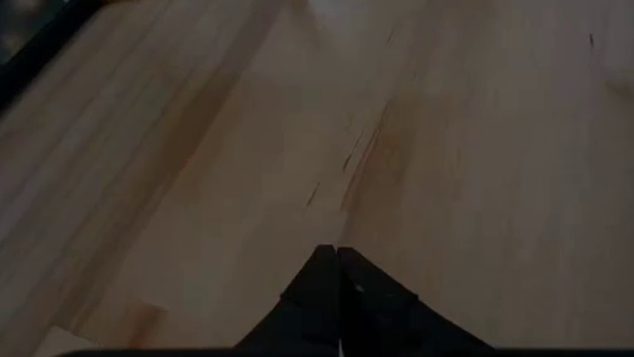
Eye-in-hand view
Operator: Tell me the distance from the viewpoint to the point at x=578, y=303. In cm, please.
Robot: The point at x=578, y=303 sits about 13.3 centimeters away.
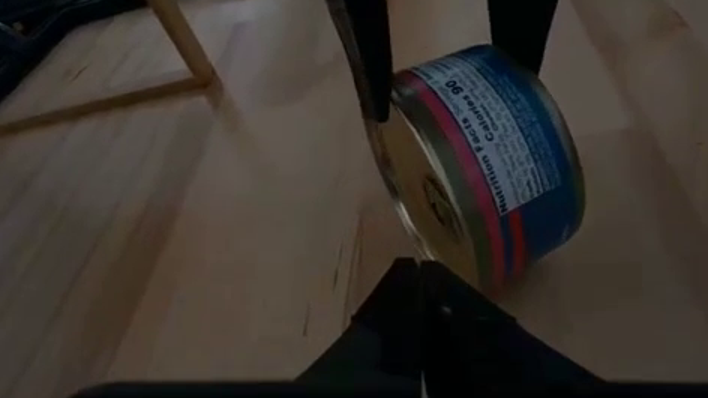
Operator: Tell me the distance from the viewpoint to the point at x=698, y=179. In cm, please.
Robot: The point at x=698, y=179 sits about 19.3 centimeters away.
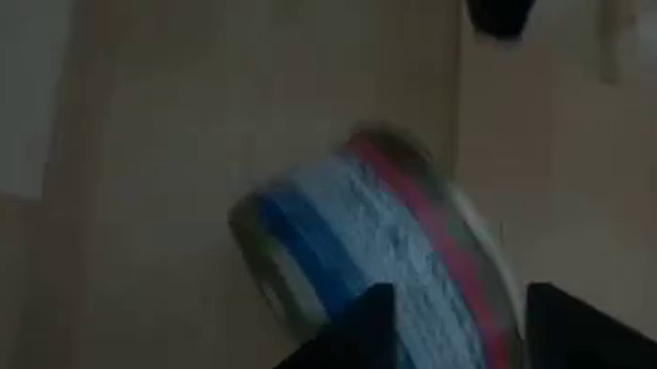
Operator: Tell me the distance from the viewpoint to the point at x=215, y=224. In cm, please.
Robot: The point at x=215, y=224 sits about 20.1 centimeters away.
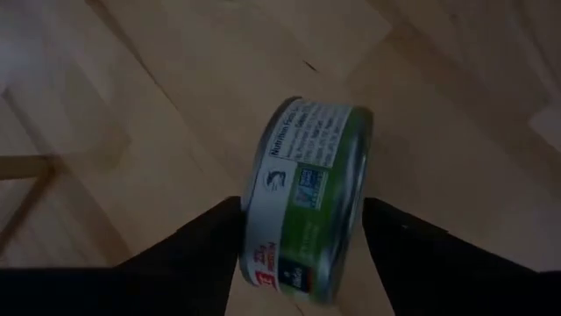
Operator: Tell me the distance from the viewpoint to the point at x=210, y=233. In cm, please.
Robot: The point at x=210, y=233 sits about 7.3 centimeters away.
